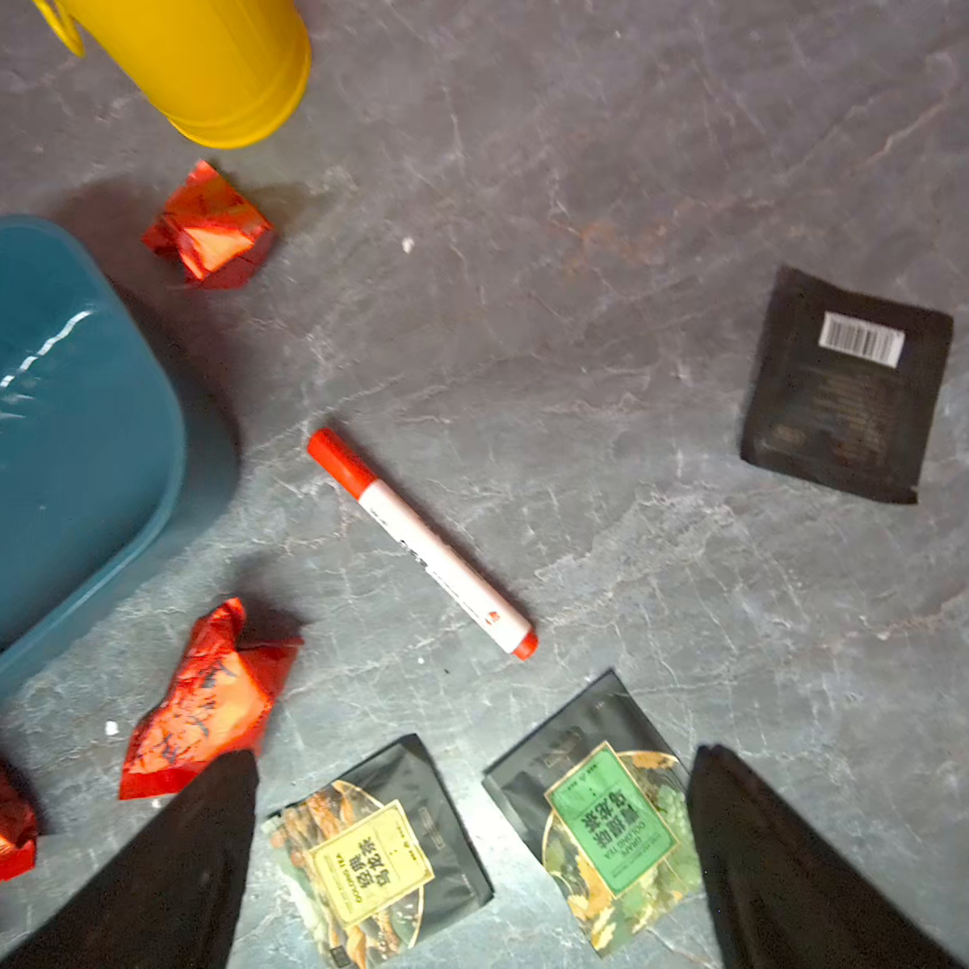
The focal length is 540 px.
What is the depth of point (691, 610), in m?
0.26
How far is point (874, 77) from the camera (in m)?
0.27
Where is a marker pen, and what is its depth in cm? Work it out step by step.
Pixel: (402, 522)
Opposite edges: (312, 436), (533, 653)
Size in pixels = √((533 − 312)² + (653 − 436)²) = 310 px
Real size ≈ 14.4 cm
Depth = focal length × real size ÷ size in pixels = 540 × 14.4 ÷ 310 = 25.1 cm
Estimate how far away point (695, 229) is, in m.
0.27
